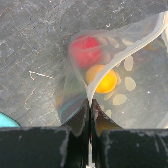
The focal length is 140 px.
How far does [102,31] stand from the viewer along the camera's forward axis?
1.192 feet

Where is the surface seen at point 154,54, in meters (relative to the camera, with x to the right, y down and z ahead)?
(0.203, -0.085, 0.381)

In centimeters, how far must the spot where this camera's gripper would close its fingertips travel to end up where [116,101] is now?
25.7

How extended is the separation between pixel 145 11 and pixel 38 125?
0.433 meters

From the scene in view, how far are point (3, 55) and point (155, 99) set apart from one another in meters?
0.437

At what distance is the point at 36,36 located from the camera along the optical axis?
0.355 m

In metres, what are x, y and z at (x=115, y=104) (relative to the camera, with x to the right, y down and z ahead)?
(0.090, 0.060, 0.389)

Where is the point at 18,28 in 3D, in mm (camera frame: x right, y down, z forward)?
(-164, -139, 350)

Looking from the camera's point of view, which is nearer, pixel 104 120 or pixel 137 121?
pixel 104 120

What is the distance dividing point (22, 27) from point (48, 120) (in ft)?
0.831

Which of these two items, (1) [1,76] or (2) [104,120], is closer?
(2) [104,120]

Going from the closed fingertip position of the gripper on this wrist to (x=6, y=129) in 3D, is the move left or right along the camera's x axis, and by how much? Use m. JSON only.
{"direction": "left", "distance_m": 0.026}

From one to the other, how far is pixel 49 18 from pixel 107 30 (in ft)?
0.503

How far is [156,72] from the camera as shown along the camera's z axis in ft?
1.272

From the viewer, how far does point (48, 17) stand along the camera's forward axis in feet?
1.155

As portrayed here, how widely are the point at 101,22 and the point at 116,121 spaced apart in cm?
28.1

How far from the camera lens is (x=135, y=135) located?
3.2 centimetres

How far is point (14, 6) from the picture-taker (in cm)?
34.3

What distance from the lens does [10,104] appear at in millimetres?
370

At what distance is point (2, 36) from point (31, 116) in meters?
0.218

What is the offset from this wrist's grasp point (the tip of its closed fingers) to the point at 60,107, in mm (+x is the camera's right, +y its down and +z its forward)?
(-72, 46, 229)

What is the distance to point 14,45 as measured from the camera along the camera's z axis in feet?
1.161

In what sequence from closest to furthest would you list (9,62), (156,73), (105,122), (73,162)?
(73,162) → (105,122) → (9,62) → (156,73)

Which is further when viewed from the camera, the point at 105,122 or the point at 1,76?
the point at 1,76

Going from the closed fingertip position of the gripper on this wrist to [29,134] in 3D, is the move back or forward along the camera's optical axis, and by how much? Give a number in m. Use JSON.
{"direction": "back", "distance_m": 0.116}

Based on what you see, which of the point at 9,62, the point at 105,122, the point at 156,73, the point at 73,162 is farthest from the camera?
the point at 156,73

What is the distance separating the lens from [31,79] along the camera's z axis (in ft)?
1.202
